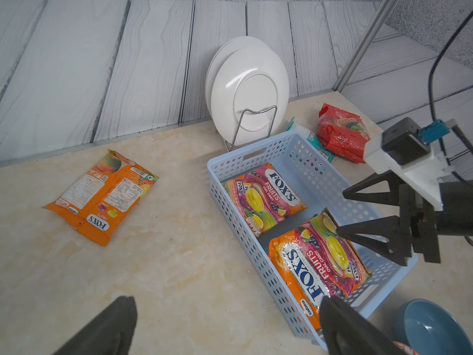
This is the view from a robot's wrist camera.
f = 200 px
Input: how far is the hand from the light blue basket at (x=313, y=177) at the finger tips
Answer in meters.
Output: 0.442 meters.
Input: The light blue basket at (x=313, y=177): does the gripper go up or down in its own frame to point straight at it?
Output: Down.
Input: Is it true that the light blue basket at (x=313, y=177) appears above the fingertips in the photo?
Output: Yes.
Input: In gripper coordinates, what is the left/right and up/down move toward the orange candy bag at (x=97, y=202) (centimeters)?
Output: Left 23.5 centimeters; down 10.5 centimeters.
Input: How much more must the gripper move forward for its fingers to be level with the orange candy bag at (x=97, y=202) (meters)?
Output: 0.262 meters.
